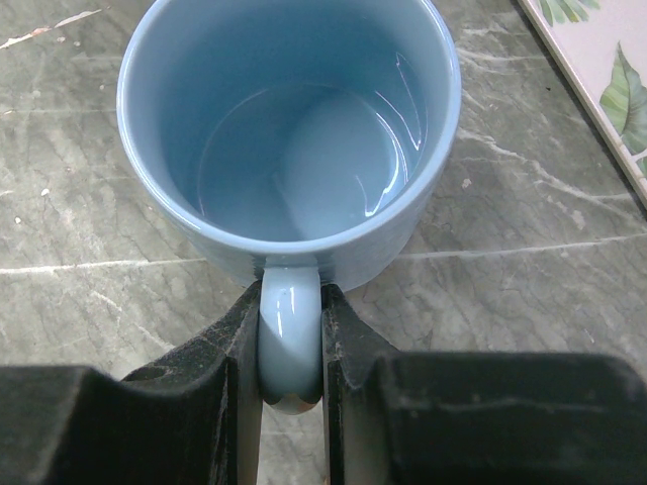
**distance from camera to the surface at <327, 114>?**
17.8 centimeters.

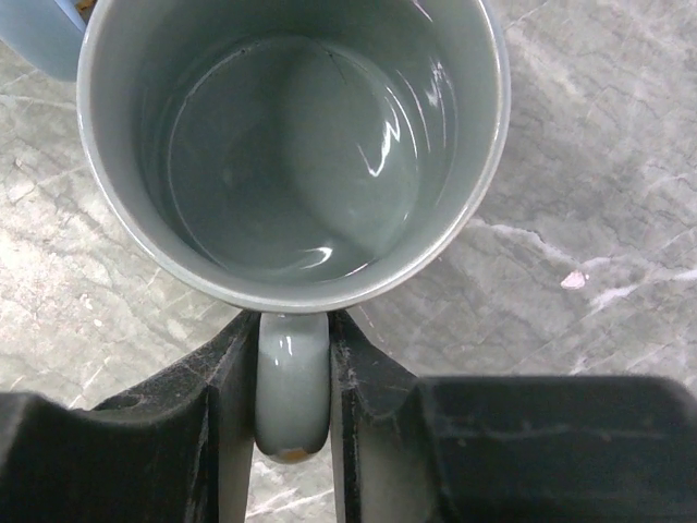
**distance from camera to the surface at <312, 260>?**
14.9 centimeters.

